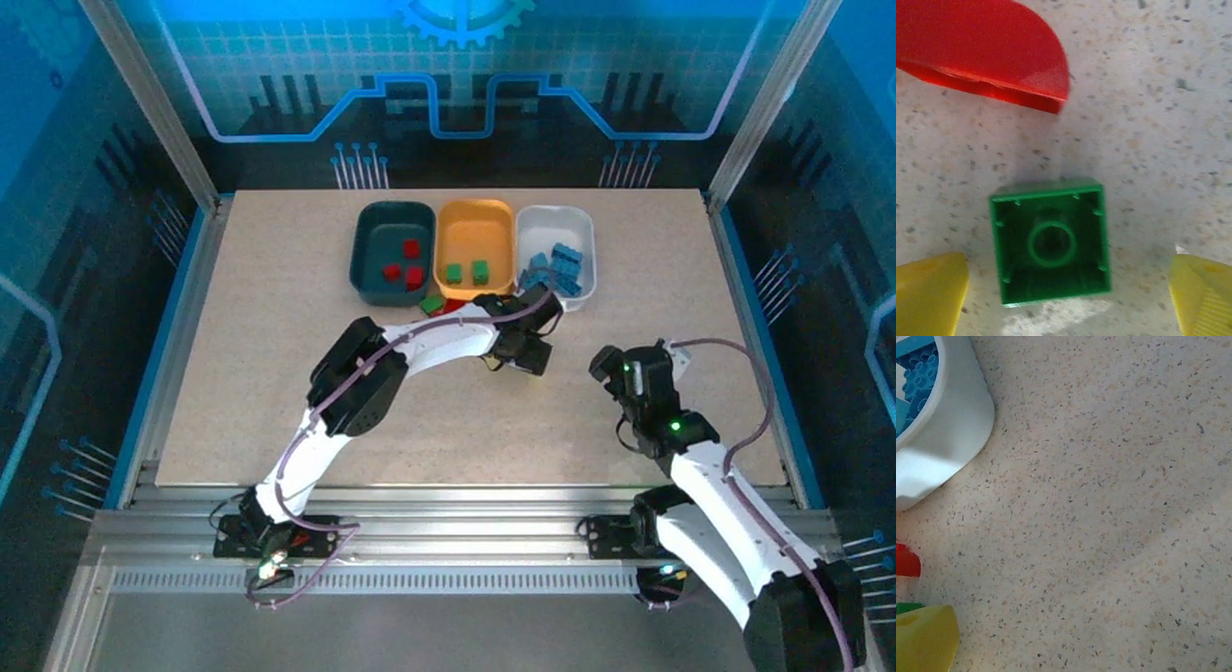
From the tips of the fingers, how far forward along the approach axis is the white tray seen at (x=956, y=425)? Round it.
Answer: around 0.16 meters
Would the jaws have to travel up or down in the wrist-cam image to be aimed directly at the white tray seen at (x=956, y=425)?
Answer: up
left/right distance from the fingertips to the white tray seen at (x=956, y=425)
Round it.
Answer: left by 0.10 meters
